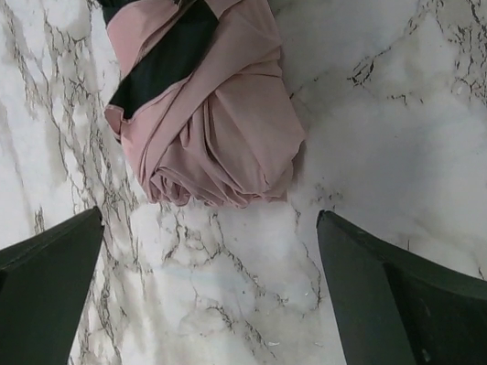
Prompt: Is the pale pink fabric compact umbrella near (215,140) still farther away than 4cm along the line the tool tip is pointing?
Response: nope

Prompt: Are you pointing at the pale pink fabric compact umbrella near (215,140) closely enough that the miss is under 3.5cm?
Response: yep

